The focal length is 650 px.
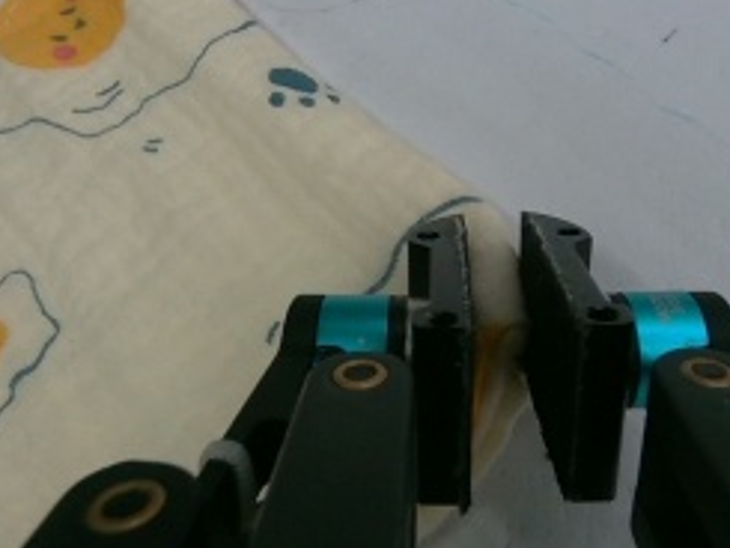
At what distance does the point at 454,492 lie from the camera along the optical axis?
78mm

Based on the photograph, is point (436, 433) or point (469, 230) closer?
point (436, 433)

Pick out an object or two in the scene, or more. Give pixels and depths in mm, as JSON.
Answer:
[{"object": "cloth", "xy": [93, 189], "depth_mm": 141}]

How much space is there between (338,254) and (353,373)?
0.126 feet

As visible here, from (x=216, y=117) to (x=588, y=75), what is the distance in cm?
7.7

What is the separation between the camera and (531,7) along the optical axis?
128 millimetres

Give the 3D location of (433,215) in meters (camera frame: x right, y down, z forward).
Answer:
(0.011, -0.009, 0.101)

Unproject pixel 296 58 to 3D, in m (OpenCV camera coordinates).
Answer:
(-0.014, -0.047, 0.139)

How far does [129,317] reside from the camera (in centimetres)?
12.8

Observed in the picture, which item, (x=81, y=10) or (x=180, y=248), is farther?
(x=81, y=10)

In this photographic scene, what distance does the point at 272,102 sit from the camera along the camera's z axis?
136mm

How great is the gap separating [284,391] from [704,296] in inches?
2.02

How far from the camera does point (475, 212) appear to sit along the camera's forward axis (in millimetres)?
104

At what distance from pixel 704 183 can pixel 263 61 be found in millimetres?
93

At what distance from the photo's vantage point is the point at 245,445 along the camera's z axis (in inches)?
2.68

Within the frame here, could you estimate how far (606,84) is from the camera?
11.8cm

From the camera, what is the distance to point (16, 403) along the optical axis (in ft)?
0.422
